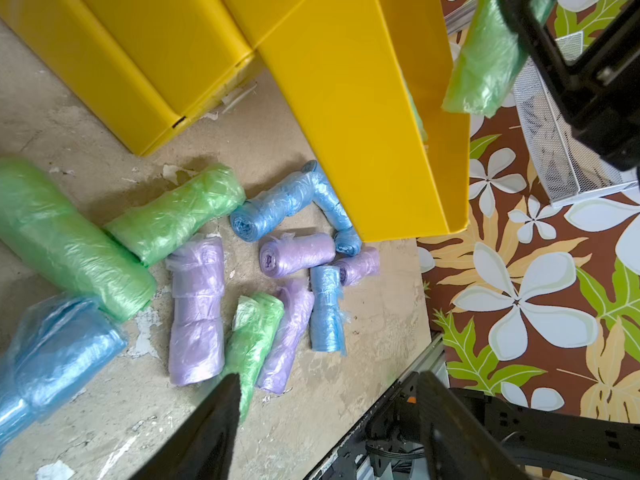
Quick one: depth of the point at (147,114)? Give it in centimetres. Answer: About 17.7 cm.
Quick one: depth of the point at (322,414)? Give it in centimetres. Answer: About 34.0 cm.
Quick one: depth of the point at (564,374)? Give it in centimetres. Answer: About 54.7 cm.
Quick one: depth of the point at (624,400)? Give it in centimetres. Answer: About 48.9 cm.
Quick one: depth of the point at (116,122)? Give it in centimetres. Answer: About 19.7 cm.
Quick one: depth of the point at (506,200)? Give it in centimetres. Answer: About 61.0 cm.
